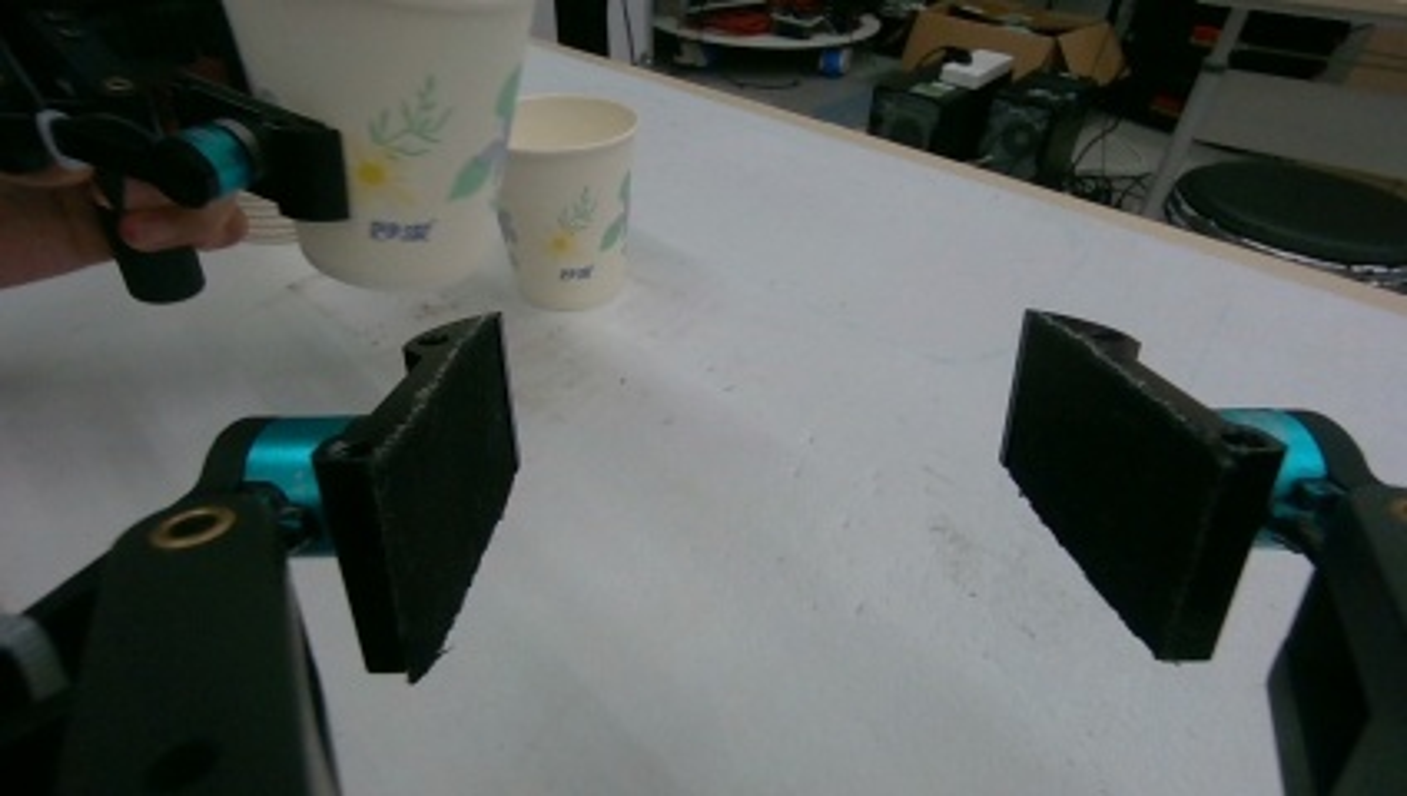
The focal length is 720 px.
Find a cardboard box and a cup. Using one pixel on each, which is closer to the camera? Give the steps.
Cardboard box: at (1056, 41), depth ≈ 220.4 cm
Cup: at (565, 197), depth ≈ 29.8 cm
Compare the depths: 29.8 < 220.4
Closer: cup
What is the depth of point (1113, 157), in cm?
213.3
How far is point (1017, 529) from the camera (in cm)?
24.3
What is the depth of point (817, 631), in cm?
21.1
